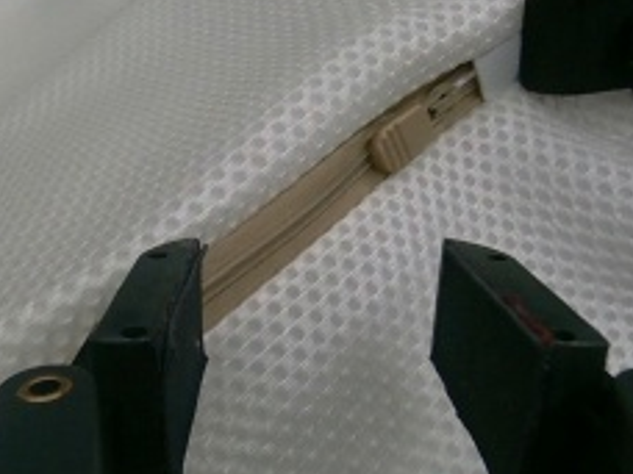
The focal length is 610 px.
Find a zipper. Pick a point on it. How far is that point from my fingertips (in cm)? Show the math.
Where the fingertips would meet: pixel (315, 301), depth ~ 11.4 cm
Zipper: pixel (328, 200), depth ~ 13.0 cm
Forward = object depth - fingertip depth = 13.0 - 11.4 = 1.6 cm
Right of the fingertips ~ 0.4 cm
Down from the fingertips ~ -2.0 cm
Straight-line distance = sqrt(forward**2 + right**2 + down**2) = sqrt(1.6**2 + 0.4**2 + (-2.0)**2) = 2.6 cm
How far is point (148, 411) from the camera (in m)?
0.072
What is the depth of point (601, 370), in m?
0.068
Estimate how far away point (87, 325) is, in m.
0.103
